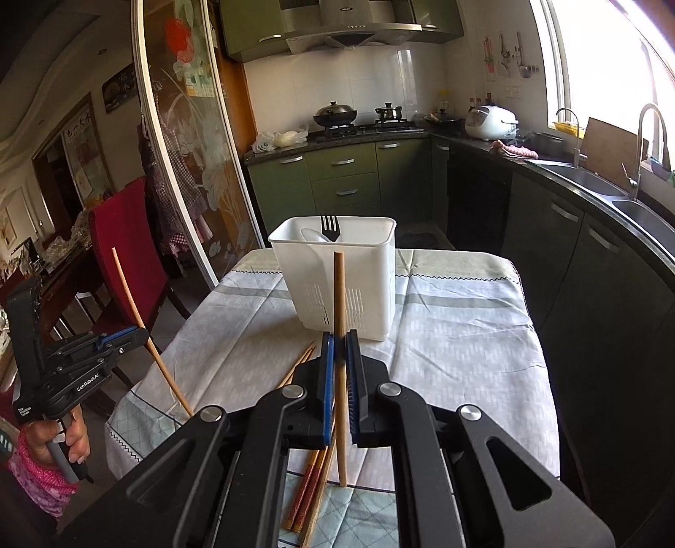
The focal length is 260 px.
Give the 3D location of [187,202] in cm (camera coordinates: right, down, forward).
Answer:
(-66.4, -34.1, 99.7)

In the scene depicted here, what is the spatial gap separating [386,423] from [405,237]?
6.328 ft

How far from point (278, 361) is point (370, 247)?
0.684 ft

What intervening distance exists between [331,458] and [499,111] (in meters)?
1.670

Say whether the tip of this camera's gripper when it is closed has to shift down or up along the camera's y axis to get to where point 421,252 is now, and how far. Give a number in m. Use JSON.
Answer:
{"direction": "up", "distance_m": 0.088}

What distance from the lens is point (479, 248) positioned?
4.089 feet

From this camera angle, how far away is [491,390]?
0.250 meters

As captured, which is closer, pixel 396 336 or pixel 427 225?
pixel 396 336

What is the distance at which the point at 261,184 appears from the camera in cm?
164.8

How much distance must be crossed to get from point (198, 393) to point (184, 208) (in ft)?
2.517

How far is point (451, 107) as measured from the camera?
1.689 metres

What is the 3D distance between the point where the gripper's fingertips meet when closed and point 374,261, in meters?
0.146

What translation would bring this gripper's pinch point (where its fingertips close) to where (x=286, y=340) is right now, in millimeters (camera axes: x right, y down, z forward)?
(-73, 56, 244)

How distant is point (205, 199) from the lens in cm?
106.3

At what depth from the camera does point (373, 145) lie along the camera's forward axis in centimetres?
153.4

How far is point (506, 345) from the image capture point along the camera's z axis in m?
0.291

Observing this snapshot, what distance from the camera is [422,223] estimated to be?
191.1 centimetres

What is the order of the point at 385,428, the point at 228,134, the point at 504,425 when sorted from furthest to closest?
the point at 228,134
the point at 504,425
the point at 385,428

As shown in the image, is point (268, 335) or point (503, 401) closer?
point (503, 401)

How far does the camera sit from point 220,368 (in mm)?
346

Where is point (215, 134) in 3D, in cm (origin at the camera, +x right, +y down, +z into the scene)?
(-66.0, -79.6, 116.5)

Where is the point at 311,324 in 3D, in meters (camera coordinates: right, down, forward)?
(-0.036, 0.068, 0.377)

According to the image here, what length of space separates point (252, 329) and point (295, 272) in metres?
0.155

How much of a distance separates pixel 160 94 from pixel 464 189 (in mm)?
1527

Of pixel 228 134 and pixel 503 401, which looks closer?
pixel 503 401

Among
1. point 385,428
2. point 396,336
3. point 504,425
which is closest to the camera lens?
point 385,428

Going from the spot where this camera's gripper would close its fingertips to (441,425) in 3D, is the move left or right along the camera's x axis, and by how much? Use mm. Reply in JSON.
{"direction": "right", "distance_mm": 31}
